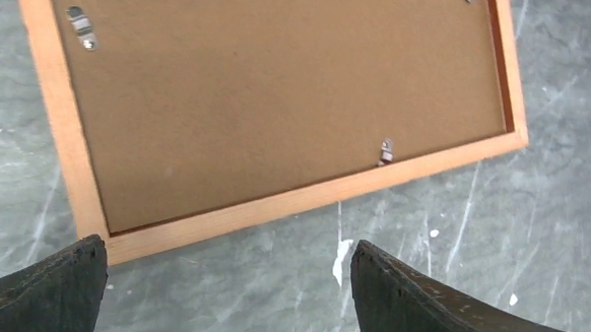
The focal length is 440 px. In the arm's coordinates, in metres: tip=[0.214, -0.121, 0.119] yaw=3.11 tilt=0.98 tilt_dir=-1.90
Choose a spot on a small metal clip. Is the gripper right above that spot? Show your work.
Small metal clip: at (78, 19)
Spot straight below the gripper: (166, 230)
Error right in the picture ≈ -0.046 m
Error up in the picture ≈ 0.108 m
Picture right, in the arm's axes = (cos(yaw), sin(yaw)) = (cos(3.11), sin(3.11)) = (-1.000, 0.032)
Picture up, in the arm's axes = (-sin(yaw), cos(yaw)) = (-0.032, -1.000)
Move = error right · picture right + error up · picture up = -0.046 · (-1.000, 0.032) + 0.108 · (-0.032, -1.000) = (0.043, -0.109) m
New position = tip + move = (0.214, -0.121) + (0.043, -0.109) = (0.257, -0.230) m
Length of the move = √(0.043² + (-0.109)²) = 0.117 m
Lined up (within 0.02 m)? 0.117 ≥ 0.02, so no
